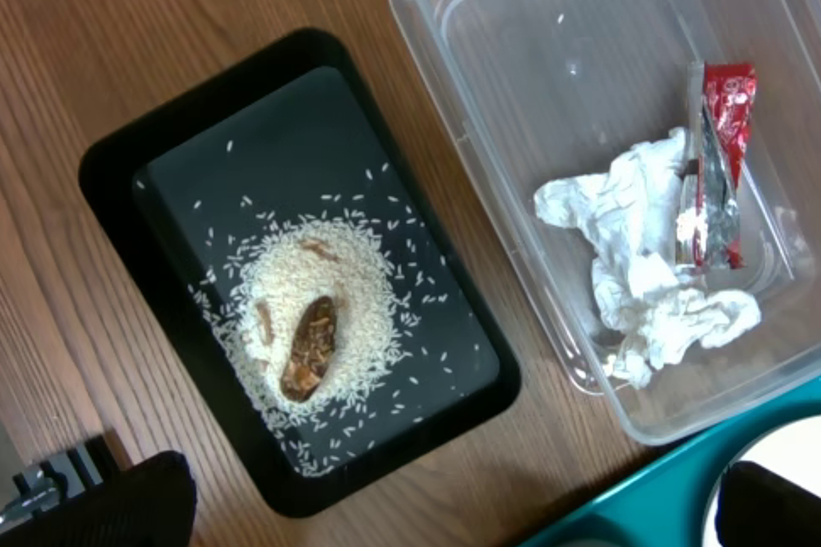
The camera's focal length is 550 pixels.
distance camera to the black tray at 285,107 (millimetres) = 368
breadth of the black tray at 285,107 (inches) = 7.6
